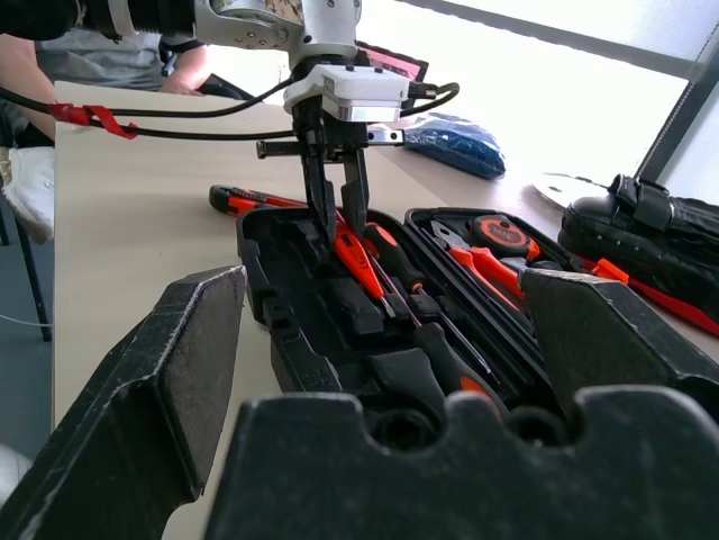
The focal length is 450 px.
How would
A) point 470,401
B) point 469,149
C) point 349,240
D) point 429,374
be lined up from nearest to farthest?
point 470,401 → point 429,374 → point 349,240 → point 469,149

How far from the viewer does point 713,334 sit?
1.250ft

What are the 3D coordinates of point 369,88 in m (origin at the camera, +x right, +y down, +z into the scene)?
(0.010, -0.103, 0.253)

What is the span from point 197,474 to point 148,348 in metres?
0.02

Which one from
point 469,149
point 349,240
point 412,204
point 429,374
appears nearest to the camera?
point 429,374

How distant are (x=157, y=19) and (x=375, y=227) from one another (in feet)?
0.66

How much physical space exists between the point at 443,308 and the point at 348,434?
0.798ft

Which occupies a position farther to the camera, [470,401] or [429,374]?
[429,374]

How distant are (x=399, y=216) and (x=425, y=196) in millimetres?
85

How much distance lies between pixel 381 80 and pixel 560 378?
0.21 meters

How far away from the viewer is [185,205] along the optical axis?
378mm

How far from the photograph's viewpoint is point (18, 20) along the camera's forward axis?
26.7 cm

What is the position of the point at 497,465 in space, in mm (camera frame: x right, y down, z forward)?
(15, 20, 46)

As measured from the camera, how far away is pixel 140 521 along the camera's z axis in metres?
0.06

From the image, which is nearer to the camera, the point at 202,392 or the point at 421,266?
the point at 202,392

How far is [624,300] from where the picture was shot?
0.07 metres

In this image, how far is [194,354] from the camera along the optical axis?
0.227 ft

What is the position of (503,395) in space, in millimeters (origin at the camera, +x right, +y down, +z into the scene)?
(84, 70, 243)

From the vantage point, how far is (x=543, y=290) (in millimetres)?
94

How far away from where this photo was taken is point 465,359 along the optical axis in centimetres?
26.0

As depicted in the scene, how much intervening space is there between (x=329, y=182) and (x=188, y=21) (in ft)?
0.46

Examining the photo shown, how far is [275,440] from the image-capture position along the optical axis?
49mm

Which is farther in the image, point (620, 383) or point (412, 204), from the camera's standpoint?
point (412, 204)
